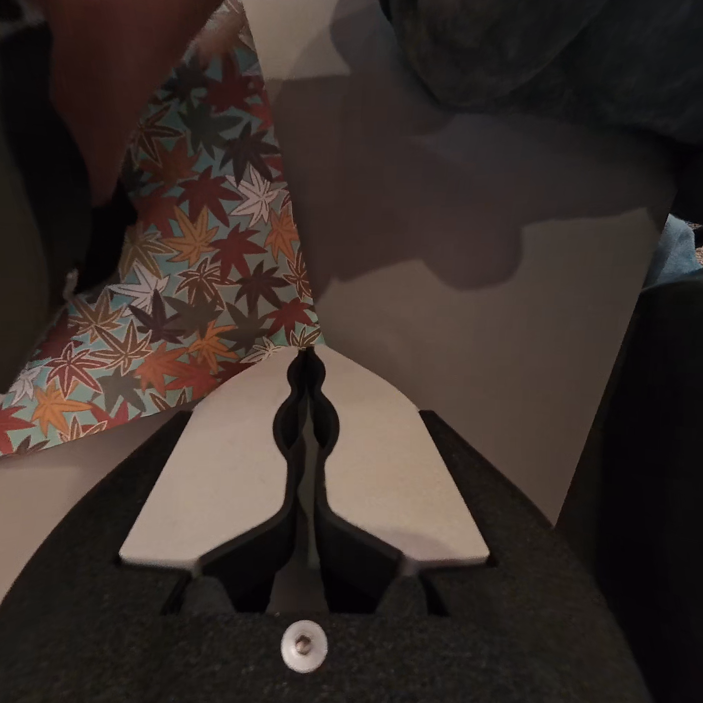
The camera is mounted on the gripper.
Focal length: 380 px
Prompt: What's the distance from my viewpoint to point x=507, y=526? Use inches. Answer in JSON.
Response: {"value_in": 2.7}

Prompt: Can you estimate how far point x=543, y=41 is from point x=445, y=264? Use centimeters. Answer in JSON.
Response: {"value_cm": 7.3}

